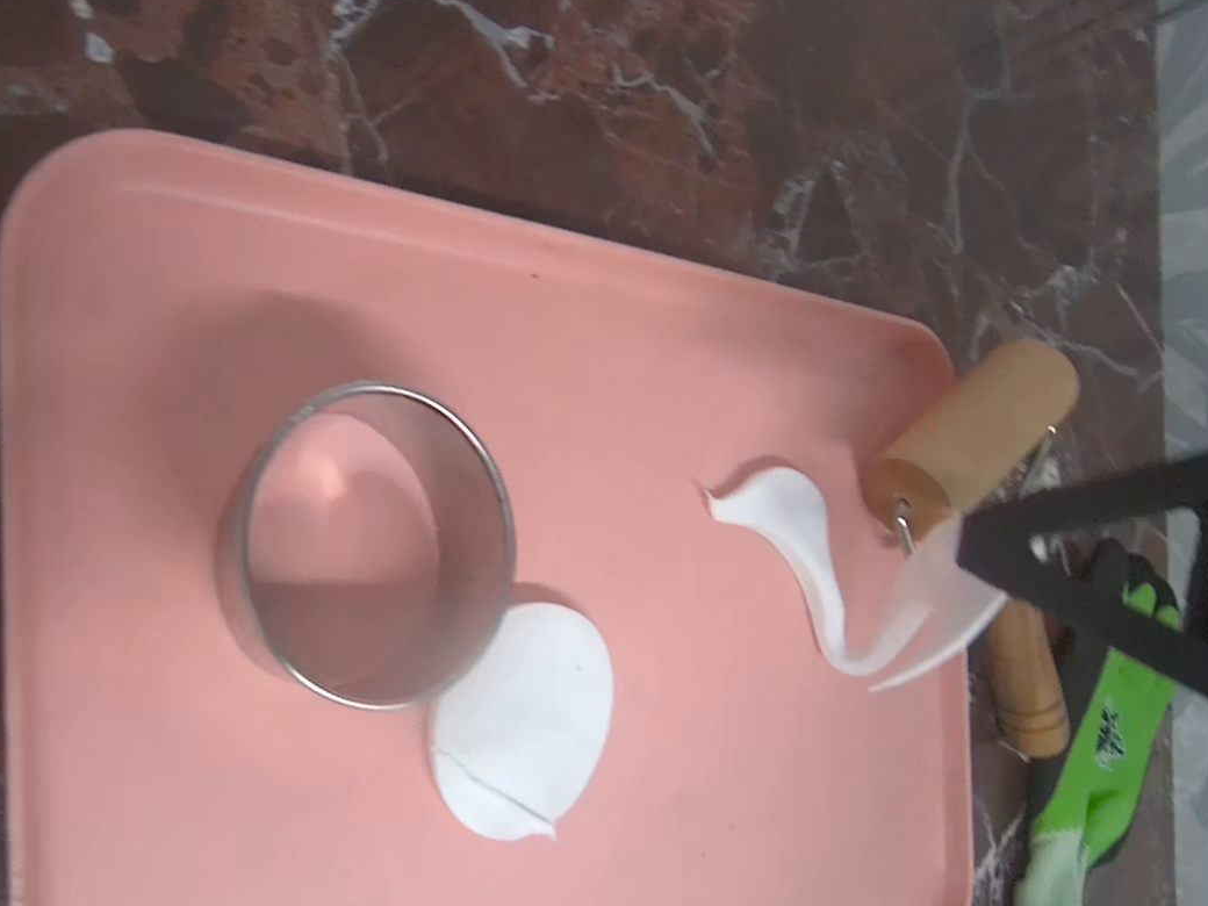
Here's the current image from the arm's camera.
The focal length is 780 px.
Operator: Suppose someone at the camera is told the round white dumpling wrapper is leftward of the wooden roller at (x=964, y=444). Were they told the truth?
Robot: yes
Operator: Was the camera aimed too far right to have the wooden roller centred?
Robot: no
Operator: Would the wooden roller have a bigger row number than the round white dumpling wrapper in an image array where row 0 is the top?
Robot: no
